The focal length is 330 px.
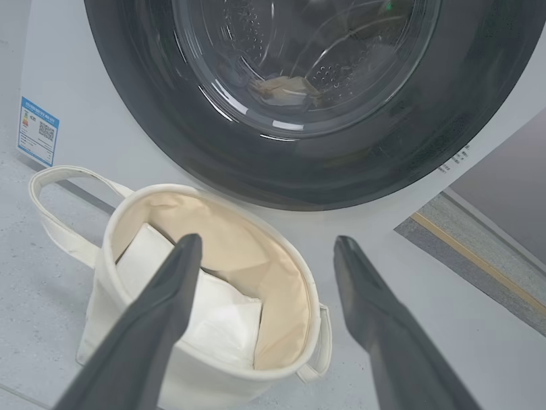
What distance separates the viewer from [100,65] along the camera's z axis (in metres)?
0.445

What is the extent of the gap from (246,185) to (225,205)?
8.3cm

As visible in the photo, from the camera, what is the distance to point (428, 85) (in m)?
0.354

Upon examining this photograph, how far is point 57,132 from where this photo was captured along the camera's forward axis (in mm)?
537

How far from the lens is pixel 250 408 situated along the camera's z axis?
54.2 cm

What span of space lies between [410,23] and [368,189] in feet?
0.624

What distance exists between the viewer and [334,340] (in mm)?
734

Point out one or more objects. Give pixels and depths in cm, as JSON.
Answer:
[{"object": "clothes", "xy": [283, 89], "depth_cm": 47.5}]

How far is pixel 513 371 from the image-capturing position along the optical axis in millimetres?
1023

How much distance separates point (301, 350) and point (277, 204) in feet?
0.631

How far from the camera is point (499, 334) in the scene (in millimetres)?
1134

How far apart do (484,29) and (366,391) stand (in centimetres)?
67.8

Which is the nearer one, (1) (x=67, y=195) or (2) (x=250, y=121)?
(2) (x=250, y=121)

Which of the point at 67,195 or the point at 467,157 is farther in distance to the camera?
the point at 67,195

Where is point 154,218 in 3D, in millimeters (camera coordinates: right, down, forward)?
(-180, 21, 504)

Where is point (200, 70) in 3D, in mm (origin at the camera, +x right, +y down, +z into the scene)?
(-93, -171, 423)

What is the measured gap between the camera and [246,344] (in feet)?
1.706
